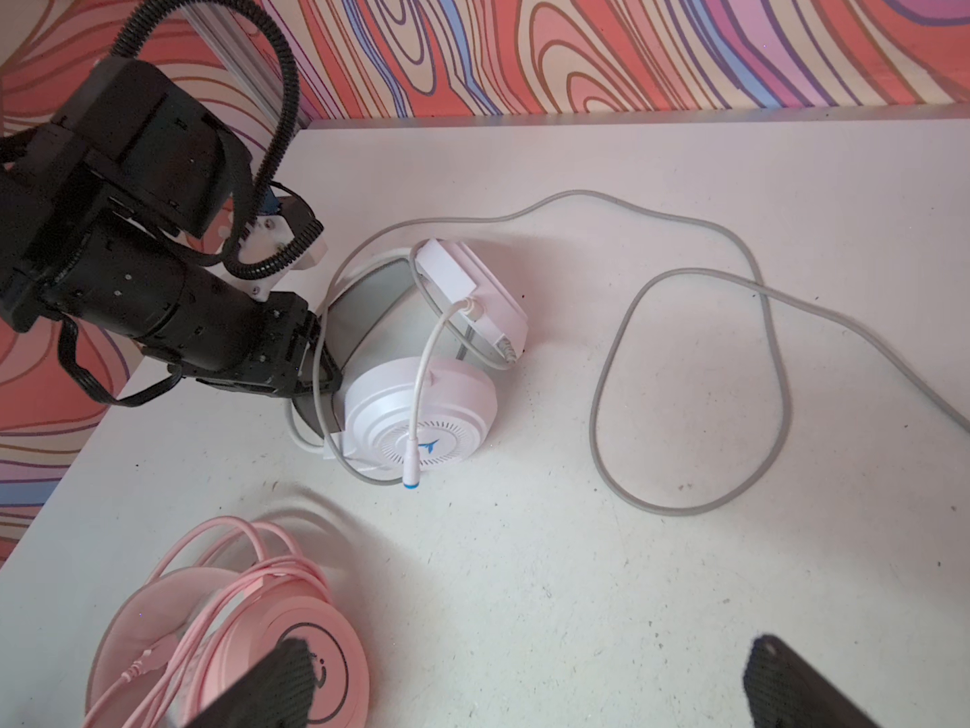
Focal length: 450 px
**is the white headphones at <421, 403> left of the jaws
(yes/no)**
yes

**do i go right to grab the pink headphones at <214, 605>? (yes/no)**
no

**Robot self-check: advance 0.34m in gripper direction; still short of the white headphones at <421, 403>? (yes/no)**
no

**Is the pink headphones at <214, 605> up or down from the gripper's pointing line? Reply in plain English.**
You'd move down.

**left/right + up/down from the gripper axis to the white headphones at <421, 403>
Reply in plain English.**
Go 0.061m to the left and 0.034m down.

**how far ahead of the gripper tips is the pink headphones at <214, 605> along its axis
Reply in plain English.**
The pink headphones at <214, 605>: 0.132m.

